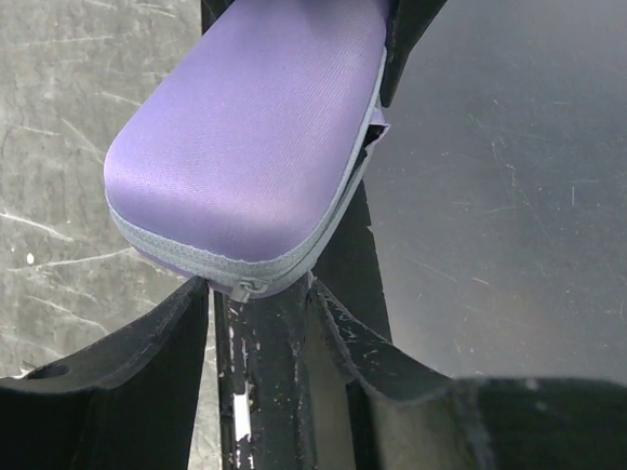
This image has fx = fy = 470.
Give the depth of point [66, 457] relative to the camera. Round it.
5 centimeters.
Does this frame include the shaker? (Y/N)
N.
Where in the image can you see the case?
[250, 135]
